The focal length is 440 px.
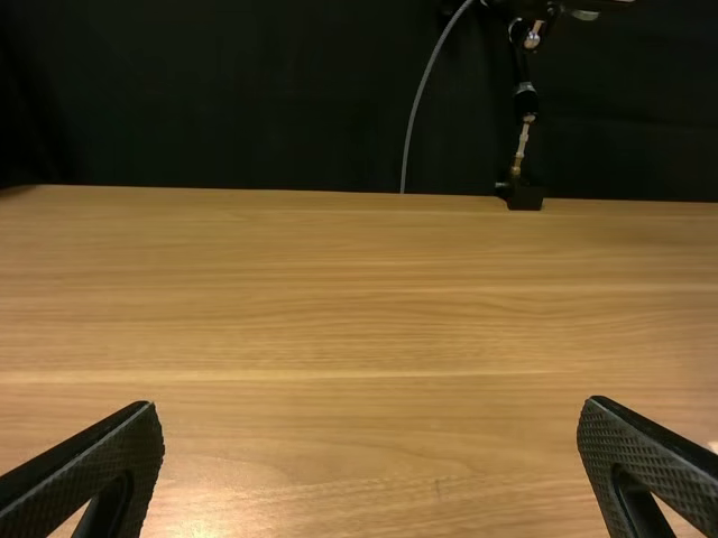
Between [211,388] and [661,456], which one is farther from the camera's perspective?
[211,388]

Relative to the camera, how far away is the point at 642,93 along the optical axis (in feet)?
2.150

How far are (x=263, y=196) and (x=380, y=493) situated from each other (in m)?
0.435

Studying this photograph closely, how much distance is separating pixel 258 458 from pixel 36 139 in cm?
59.6

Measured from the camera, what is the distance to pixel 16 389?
0.281 m

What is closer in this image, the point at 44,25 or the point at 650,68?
the point at 44,25

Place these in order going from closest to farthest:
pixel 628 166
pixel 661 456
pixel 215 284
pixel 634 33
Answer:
pixel 661 456, pixel 215 284, pixel 634 33, pixel 628 166

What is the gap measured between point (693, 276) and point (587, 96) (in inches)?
12.82

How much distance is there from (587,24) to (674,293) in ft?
1.327

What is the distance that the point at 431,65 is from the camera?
1.975ft

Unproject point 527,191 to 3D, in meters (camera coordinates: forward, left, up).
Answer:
(0.583, -0.219, 0.101)

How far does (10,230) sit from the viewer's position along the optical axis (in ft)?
1.534

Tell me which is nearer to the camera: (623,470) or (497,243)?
(623,470)

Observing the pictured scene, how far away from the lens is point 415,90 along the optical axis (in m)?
0.615

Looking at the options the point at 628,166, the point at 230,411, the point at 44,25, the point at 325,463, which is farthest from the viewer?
the point at 628,166

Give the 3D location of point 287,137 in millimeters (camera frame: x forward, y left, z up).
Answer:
(630, 108, 186)

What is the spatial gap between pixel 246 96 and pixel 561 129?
471 millimetres

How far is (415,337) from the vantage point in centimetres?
34.9

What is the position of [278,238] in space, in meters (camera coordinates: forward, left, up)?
(0.483, 0.092, 0.031)

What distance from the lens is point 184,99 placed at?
1.940 feet

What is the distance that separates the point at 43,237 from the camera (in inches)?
18.08

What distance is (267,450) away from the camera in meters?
0.254

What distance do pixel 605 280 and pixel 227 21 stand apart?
1.778 ft
